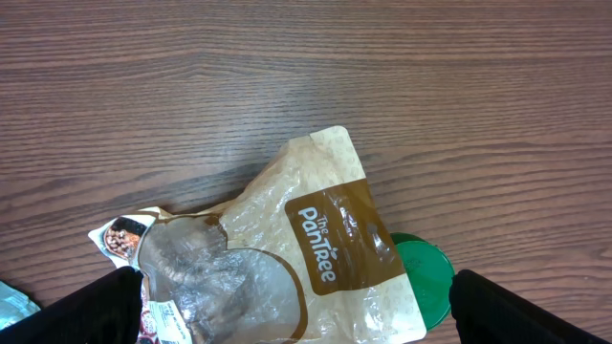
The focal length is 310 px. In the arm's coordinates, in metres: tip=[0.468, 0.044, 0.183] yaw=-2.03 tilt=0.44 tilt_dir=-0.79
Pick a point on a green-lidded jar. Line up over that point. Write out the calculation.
Green-lidded jar: pixel (427, 266)
Spot straight below the gripper: (277, 219)
Offset right in the picture ≈ 0.100 m
Offset up in the picture ≈ -0.031 m
Picture right, in the arm's axes = (cos(yaw), sin(yaw)) = (cos(-2.03), sin(-2.03)) = (-0.443, -0.896)
Picture up, in the arm's axes = (-sin(yaw), cos(yaw)) = (0.896, -0.443)
Move = offset right × picture right + offset up × picture up = 0.100 × (-0.443, -0.896) + (-0.031) × (0.896, -0.443) = (-0.072, -0.076) m
New position = tip + move = (0.468, 0.044) + (-0.072, -0.076) = (0.396, -0.032) m
Length of the move = √((-0.072)² + (-0.076)²) = 0.105 m
Already lined up (within 0.02 m)? 0.105 ≥ 0.02, so no
